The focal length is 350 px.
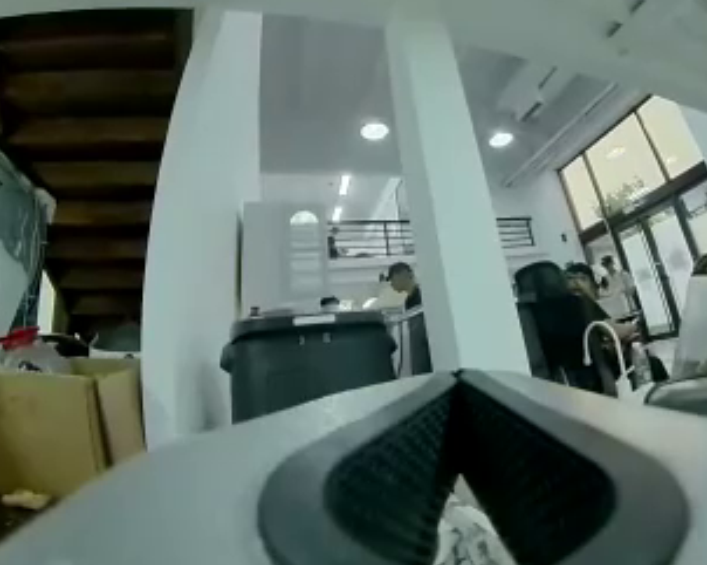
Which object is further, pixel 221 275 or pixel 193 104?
pixel 221 275

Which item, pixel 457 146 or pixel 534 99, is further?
pixel 534 99

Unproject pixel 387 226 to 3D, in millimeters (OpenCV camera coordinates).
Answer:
(579, -979, 6197)

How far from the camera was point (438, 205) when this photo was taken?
99.9 cm

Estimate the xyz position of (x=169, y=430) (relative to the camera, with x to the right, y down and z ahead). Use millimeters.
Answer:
(-510, 412, 970)

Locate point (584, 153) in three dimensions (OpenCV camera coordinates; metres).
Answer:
(4.195, -2.285, 5.280)

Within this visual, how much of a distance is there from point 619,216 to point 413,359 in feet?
17.973

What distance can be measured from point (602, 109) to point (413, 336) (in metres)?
5.473

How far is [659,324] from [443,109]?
19.109ft

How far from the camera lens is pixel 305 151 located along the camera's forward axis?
6.281 m

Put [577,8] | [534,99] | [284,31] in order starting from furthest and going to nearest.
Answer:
1. [534,99]
2. [284,31]
3. [577,8]

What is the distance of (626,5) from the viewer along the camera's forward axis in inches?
50.35

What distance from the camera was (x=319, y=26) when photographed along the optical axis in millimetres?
4037

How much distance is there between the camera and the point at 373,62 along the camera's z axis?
180.91 inches

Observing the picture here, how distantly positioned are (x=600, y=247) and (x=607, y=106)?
2486 mm

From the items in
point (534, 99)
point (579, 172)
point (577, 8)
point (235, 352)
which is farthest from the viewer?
point (579, 172)

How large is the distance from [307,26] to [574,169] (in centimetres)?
521.3

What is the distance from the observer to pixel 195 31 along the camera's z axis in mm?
1534

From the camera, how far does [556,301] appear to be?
1473 millimetres

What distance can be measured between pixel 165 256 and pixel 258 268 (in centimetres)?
111.7

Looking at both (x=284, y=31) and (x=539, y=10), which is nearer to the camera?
(x=539, y=10)

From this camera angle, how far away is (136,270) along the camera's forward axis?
90.45 inches

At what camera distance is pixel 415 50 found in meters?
1.130
